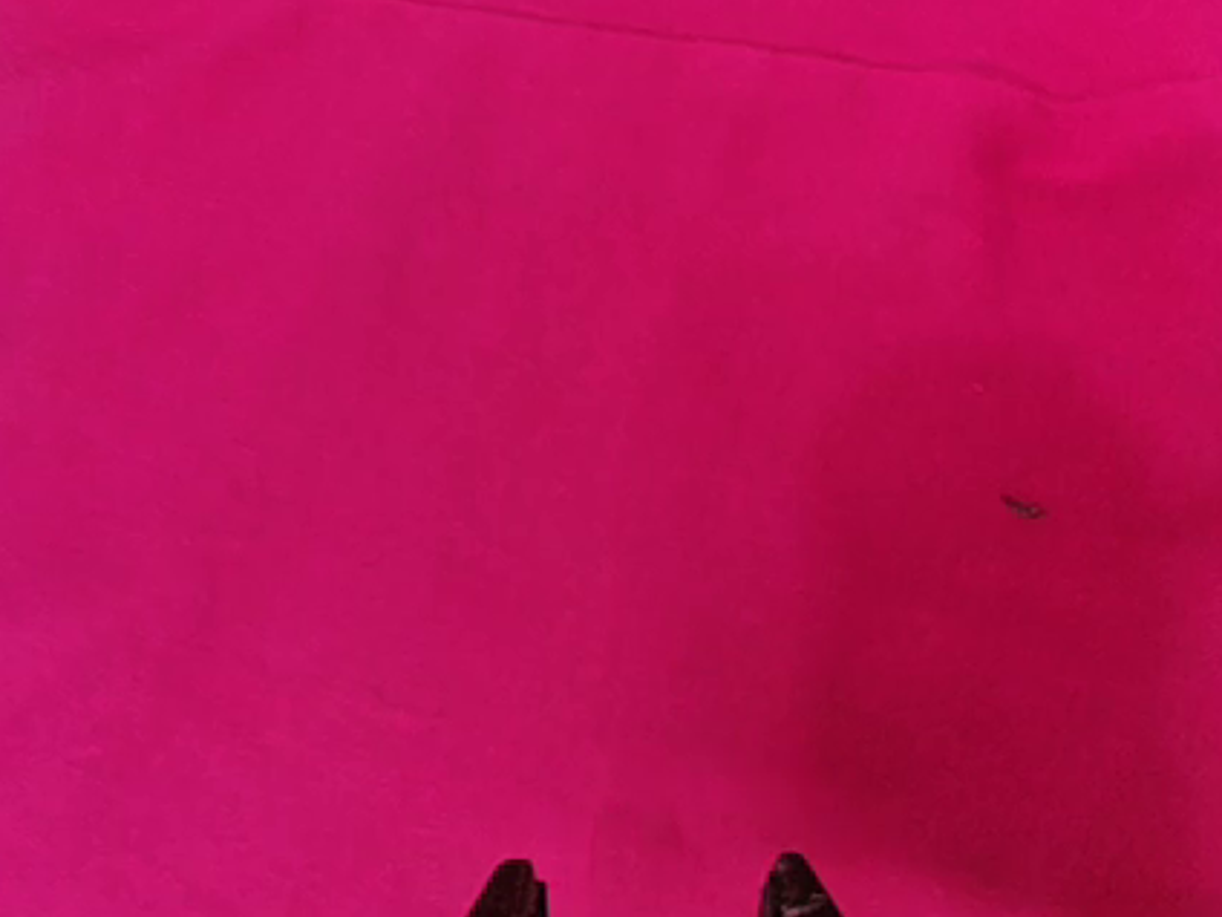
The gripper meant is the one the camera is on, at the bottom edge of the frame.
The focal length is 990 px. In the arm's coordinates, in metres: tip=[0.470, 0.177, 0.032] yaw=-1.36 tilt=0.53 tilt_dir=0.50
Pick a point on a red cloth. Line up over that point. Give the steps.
Red cloth: at (652, 298)
Spot straight below the gripper: (676, 829)
Gap right in the picture ≈ -0.001 m
Gap up in the picture ≈ 0.066 m
Picture right, in the arm's axes = (cos(yaw), sin(yaw)) = (cos(-1.36), sin(-1.36)) = (0.209, -0.978)
Picture up, in the arm's axes = (-sin(yaw), cos(yaw)) = (0.978, 0.209)
Move = gap right × picture right + gap up × picture up = -0.001 × (0.209, -0.978) + 0.066 × (0.978, 0.209) = (0.064, 0.015) m
Goal = tip + move = (0.470, 0.177) + (0.064, 0.015) = (0.534, 0.192) m
Distance to move = √(0.064² + 0.015²) = 0.066 m
Lined up before the move (within 0.02 m)? 0.066 ≥ 0.02, so no
